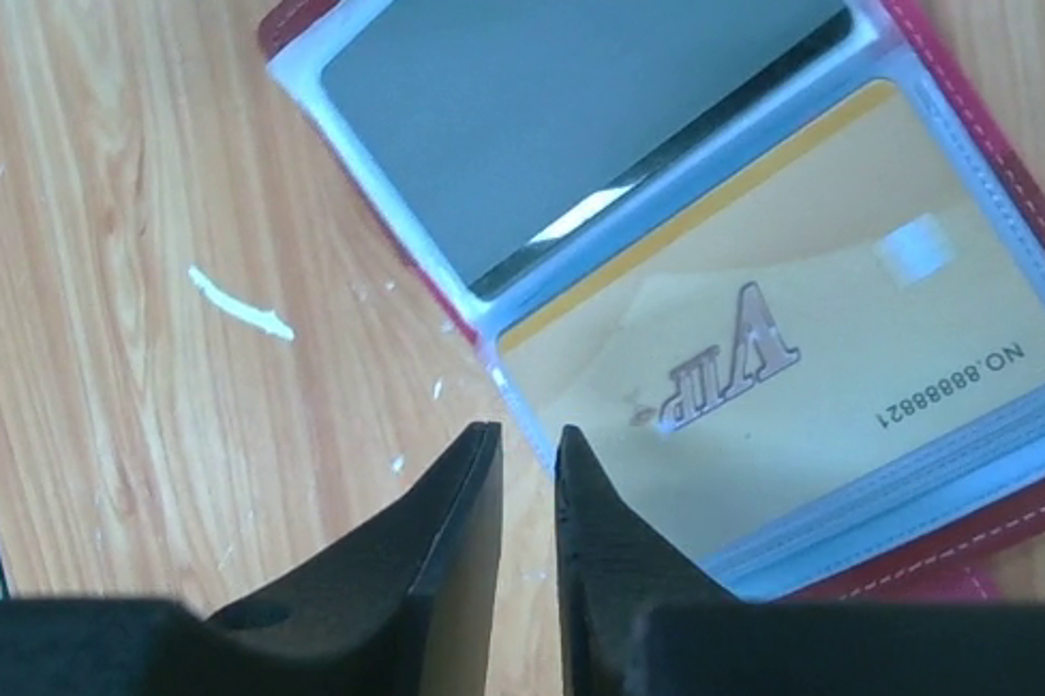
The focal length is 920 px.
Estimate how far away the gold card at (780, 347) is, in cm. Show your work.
Actual size ~ 5.4 cm
Endpoints: (687, 210), (866, 473)
Size in the image = sqrt((866 - 687)**2 + (473 - 210)**2) = 318 px
Distance = focal length * actual size / size in the image = 920 * 5.4 / 318 = 15.6 cm
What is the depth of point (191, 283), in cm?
22.5
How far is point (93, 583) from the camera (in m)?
0.256
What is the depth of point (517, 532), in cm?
19.9
